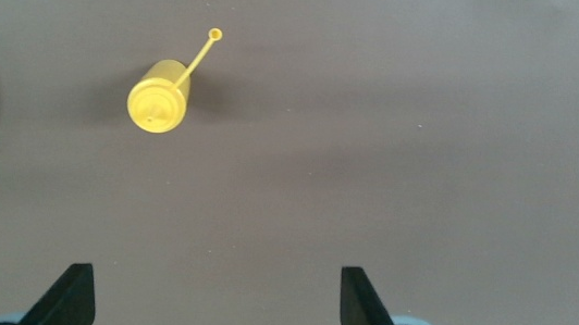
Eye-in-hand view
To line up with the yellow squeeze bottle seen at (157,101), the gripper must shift left.
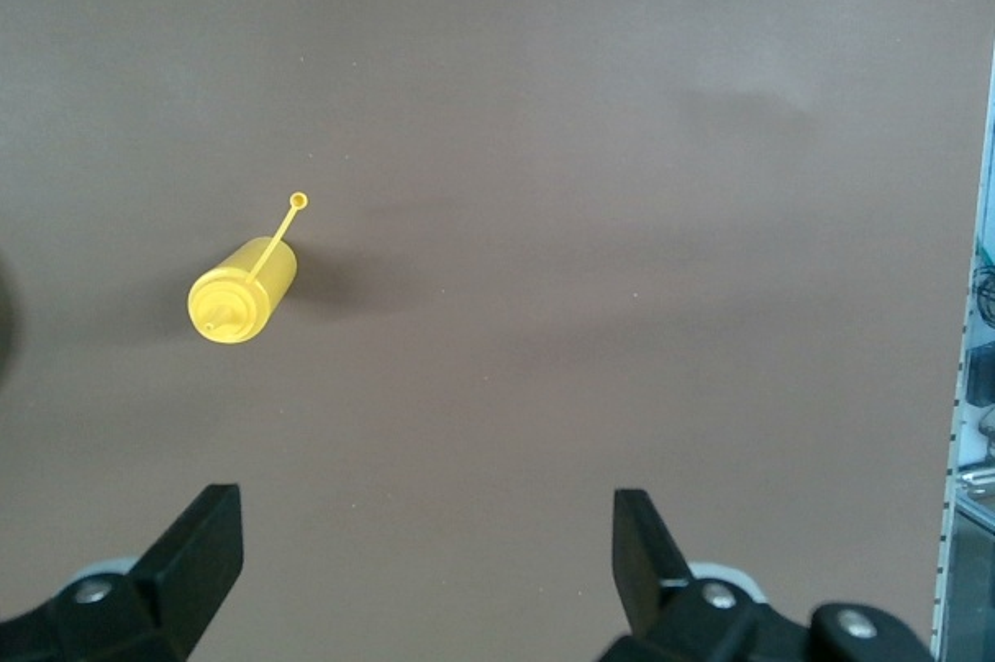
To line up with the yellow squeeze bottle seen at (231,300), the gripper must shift left.
